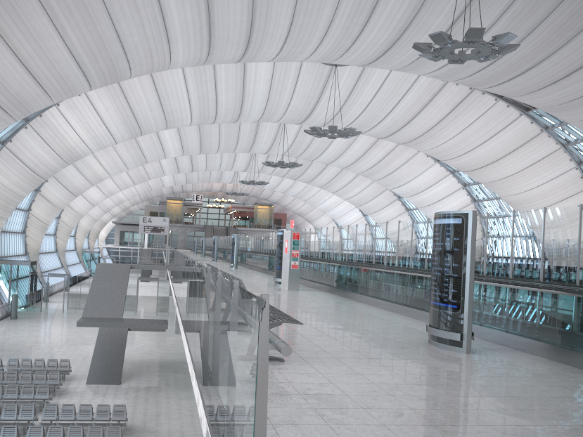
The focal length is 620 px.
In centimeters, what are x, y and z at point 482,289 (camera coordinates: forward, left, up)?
(1011, -305, -114)

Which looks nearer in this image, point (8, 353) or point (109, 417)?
point (109, 417)

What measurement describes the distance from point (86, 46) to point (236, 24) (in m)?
6.89

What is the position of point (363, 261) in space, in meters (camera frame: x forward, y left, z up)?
(20.74, -2.37, -1.41)

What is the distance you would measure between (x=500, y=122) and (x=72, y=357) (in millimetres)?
35294

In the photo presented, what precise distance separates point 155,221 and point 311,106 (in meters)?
20.0

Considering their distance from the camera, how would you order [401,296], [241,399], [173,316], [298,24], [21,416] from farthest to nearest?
1. [173,316]
2. [298,24]
3. [21,416]
4. [401,296]
5. [241,399]

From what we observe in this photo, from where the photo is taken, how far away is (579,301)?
780 centimetres

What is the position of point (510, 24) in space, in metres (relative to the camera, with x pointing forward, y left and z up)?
(30.55, -10.45, 9.27)

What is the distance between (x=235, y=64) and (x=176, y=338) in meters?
19.0

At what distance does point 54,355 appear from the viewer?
32.1 metres

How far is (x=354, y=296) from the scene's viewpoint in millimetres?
16136

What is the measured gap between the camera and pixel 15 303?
44983 millimetres

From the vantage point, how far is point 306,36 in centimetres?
3140

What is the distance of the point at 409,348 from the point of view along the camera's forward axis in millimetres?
8417

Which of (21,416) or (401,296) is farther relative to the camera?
(21,416)

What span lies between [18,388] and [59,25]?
14.7 m

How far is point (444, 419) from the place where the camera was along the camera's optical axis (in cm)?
481

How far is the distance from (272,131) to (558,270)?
55186 millimetres

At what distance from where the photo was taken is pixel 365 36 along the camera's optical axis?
104 ft

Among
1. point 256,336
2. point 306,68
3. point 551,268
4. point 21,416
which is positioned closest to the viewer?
point 256,336

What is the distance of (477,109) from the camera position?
157ft

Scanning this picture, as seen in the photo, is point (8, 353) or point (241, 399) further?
point (8, 353)
